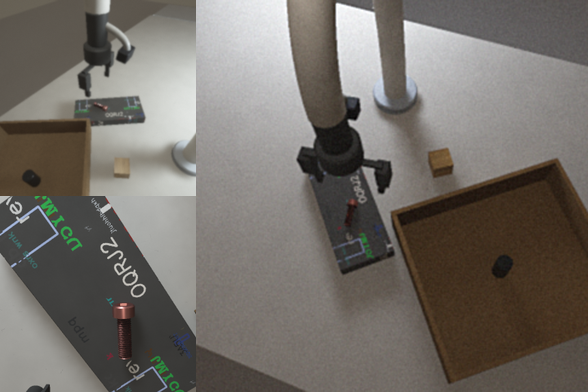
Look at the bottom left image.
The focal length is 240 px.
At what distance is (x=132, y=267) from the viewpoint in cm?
20.2

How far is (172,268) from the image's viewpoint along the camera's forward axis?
0.229 metres

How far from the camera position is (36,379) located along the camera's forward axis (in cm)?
26.4

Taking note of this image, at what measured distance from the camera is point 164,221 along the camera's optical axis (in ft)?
0.728

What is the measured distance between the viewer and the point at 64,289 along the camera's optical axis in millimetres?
212

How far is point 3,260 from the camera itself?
0.244 m

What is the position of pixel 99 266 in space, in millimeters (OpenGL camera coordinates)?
(2, 23, -205)

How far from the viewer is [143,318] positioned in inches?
8.23

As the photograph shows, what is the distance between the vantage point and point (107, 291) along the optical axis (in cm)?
20.8

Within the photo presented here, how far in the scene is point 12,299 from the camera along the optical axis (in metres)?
0.251
